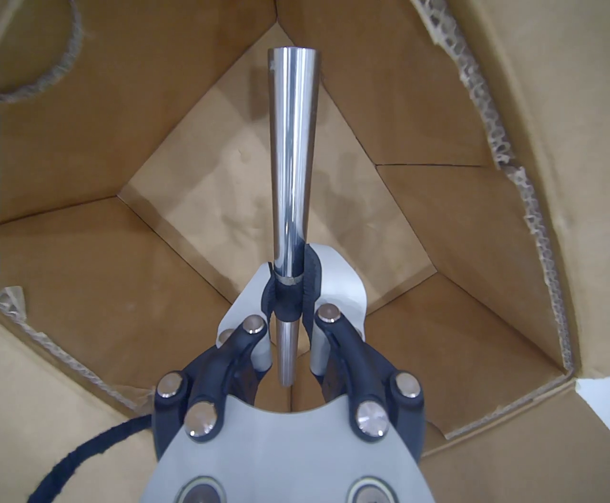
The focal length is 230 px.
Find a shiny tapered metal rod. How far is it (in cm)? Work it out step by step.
Pixel: (289, 181)
Edge pixels: (293, 46), (298, 319)
Apparent size = √((298 - 293)² + (319 - 46)²) = 273 px
Physical size ≈ 11.8 cm
Distance from the camera = focal length · physical size / apparent size = 230 · 11.8 / 273 = 9.9 cm
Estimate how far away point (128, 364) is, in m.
0.14
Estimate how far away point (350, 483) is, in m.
0.05
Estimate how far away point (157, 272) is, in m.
0.21
